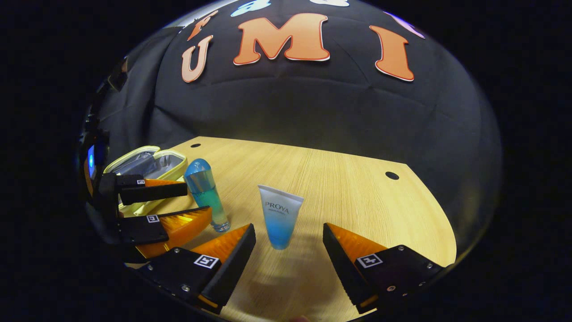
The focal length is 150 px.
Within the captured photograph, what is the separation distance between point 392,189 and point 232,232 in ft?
1.34

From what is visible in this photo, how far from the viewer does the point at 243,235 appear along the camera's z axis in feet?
0.40

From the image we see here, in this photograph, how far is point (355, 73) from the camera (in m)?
0.33

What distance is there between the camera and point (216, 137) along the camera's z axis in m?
0.66

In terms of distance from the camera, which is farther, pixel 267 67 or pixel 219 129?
pixel 219 129

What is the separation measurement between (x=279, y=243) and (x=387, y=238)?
20.6 centimetres

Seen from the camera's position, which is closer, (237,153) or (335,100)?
(335,100)

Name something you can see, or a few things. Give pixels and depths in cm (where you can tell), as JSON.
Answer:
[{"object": "wooden table", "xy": [357, 197], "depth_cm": 30.8}, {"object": "white-and-blue tube", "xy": [279, 214]}, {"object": "bottle", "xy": [205, 192], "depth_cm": 16.5}, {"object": "case", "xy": [149, 167]}]

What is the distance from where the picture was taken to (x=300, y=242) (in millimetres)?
206

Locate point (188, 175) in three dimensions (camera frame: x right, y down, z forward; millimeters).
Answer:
(-123, 16, 147)

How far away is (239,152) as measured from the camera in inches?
20.47

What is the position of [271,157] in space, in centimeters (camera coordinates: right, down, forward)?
(-5.6, -2.9, 48.8)

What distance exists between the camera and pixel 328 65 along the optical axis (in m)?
0.34

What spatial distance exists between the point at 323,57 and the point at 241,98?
355 millimetres

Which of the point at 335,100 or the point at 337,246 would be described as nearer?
the point at 337,246

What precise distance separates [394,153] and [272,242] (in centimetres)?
54.5

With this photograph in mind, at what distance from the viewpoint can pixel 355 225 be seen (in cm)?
23.2

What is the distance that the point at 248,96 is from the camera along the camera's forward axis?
0.48m
